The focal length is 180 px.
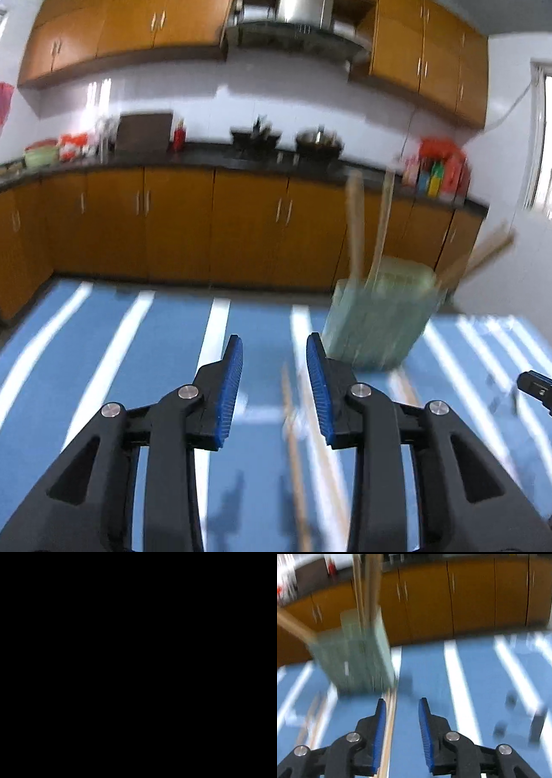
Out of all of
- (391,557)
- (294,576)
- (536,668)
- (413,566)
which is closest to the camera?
(536,668)

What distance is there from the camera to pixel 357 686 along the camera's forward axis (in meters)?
0.317

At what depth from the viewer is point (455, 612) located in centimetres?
141.0

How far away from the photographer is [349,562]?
1533 millimetres

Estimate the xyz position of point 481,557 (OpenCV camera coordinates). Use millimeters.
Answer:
(547, -850, 1118)

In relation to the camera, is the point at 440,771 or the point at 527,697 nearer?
the point at 440,771

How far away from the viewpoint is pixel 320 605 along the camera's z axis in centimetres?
126.3

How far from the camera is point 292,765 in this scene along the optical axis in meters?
0.052

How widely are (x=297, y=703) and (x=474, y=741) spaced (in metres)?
0.383

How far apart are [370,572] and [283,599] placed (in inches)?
83.30

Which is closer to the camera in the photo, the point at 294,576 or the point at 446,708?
the point at 446,708

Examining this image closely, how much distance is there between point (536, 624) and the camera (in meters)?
1.493

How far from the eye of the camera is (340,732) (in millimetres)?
272

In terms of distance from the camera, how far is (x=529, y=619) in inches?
57.27

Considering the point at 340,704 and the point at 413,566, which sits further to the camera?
the point at 413,566

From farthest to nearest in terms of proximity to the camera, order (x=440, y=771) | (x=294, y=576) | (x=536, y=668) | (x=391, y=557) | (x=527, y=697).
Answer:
1. (x=294, y=576)
2. (x=391, y=557)
3. (x=536, y=668)
4. (x=527, y=697)
5. (x=440, y=771)

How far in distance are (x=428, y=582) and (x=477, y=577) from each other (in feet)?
1.345

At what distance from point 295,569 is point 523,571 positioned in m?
2.360

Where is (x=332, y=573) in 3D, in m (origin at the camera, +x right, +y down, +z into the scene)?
(-0.862, -0.989, 1.521)

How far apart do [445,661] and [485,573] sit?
3.995 feet

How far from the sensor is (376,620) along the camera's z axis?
244 millimetres

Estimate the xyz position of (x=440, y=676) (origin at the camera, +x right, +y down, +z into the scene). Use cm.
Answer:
(5.3, 2.1, 35.3)

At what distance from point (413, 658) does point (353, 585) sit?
1.106m
